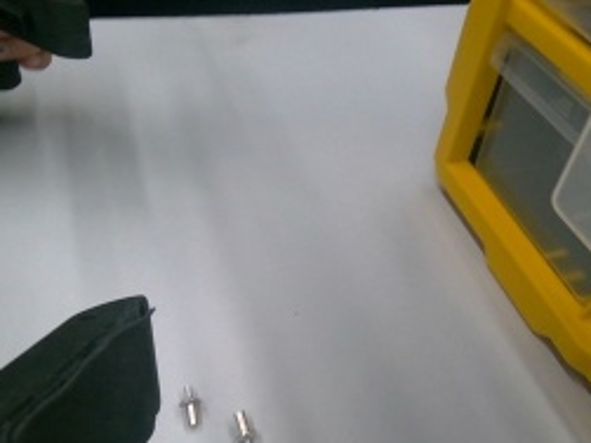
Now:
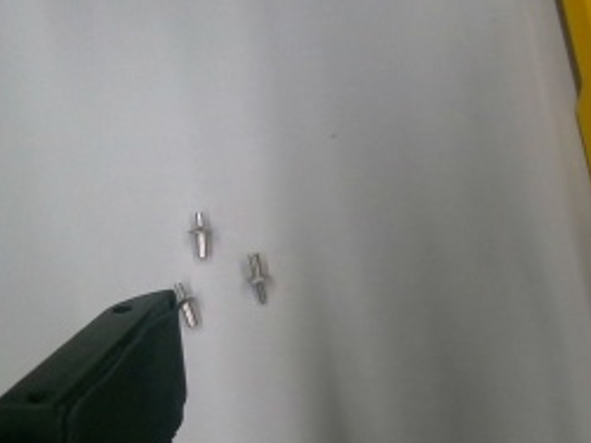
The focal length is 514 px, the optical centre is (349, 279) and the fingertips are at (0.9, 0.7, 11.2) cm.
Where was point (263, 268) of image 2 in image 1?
[249, 423]
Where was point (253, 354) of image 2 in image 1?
out of view
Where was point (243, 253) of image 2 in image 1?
[230, 415]
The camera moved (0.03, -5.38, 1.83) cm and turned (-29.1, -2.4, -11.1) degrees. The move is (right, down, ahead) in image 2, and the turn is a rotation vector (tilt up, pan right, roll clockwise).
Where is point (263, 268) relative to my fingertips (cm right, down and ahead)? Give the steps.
Match in image 1: (249, 423)
Lens distortion: small
Without the rotation = (249, 423) rotated by (29.1, 2.4, 11.1) degrees = (272, 138)
Shift in y = 138 - 268 = -130 px
Pixels from centre = 138 - 279 = -141 px
Depth = (focal length * move down - pixels from centre * move ahead) / shift = (514 * (-5.38) - (-141) * 1.83) / (-130) = (-2765.32 - (-258.03)) / (-130) = -2507.29 / (-130) = 19.3 cm
Right of the camera = (x - centre x) * depth / focal length = (263 - 349) * 19.3 / 514 = -3.2 cm
Down from the camera = (y - centre y) * depth / focal length = (268 - 279) * 19.3 / 514 = -0.4 cm
From the fingertips = (right, down, depth) - fingertips = (-3.2, -0.4, 19.3) - (0.9, 0.7, 11.2) = (-4.1, -1.1, 8.1) cm
Between the fingers? no
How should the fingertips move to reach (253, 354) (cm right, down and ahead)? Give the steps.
Match in image 1: out of view, so can't triangulate
Depth by eye: about 19.4 cm
Right of the camera = (x - centre x) * depth / focal length = (253 - 349) * 19.4 / 514 = -3.6 cm
Down from the camera = (y - centre y) * depth / focal length = (354 - 279) * 19.4 / 514 = 2.8 cm
From the fingertips = (right, down, depth) - fingertips = (-3.6, 2.8, 19.4) - (0.9, 0.7, 11.2) = (-4.5, 2.1, 8.2) cm
Between the fingers? no
